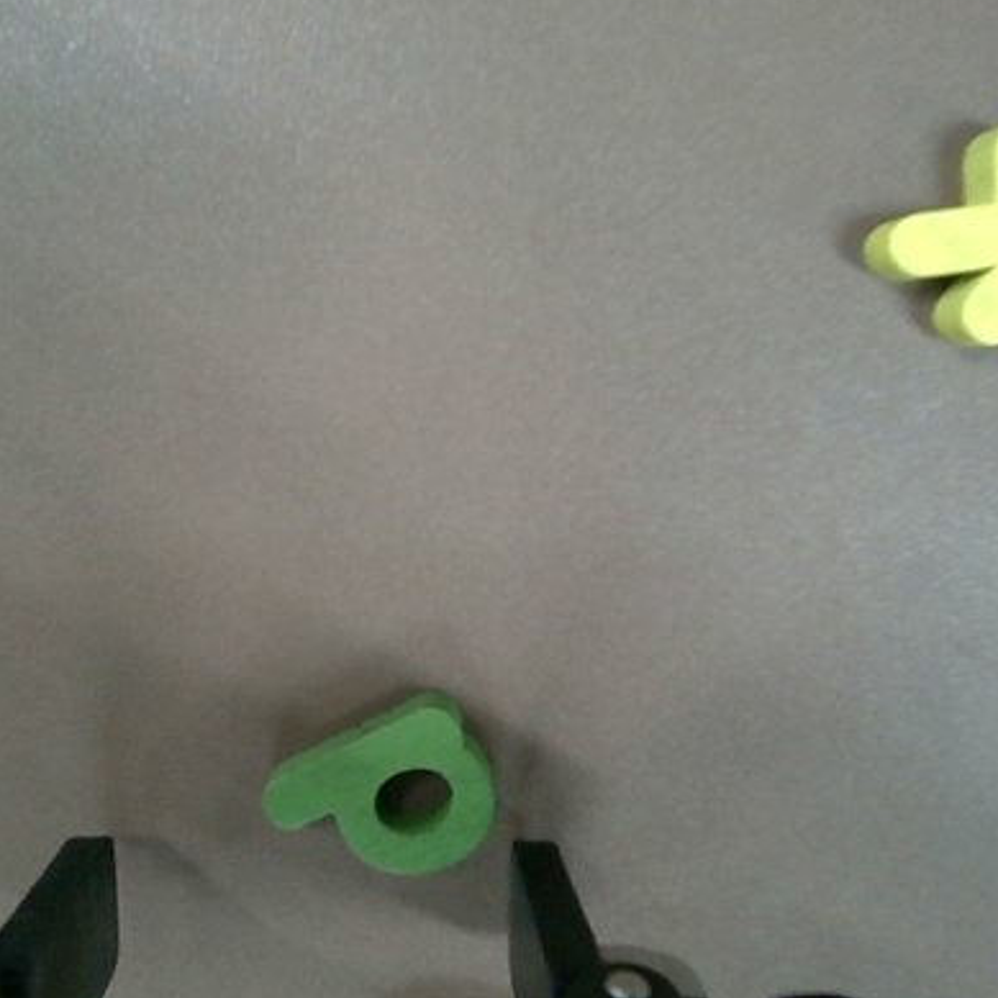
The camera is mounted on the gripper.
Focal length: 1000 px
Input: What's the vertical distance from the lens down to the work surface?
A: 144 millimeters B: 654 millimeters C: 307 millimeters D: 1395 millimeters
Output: A
